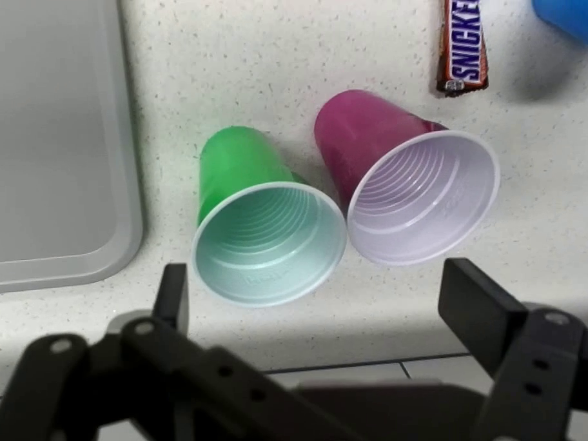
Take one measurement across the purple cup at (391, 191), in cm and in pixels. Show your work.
Actual size ≈ 8.8 cm
Edge pixels: (364, 257), (422, 118)
Apparent size = sqrt((422 - 364)^2 + (257 - 118)^2) = 151 px
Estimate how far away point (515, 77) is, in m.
0.369
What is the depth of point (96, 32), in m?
0.298
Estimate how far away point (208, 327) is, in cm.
47.2
